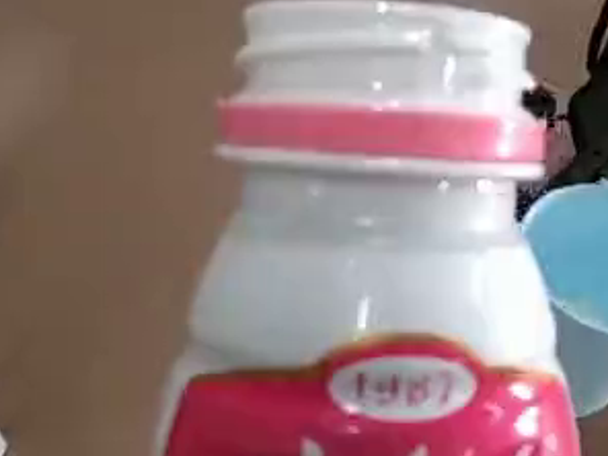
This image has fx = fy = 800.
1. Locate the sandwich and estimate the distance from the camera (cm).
I can't see the sandwich here.
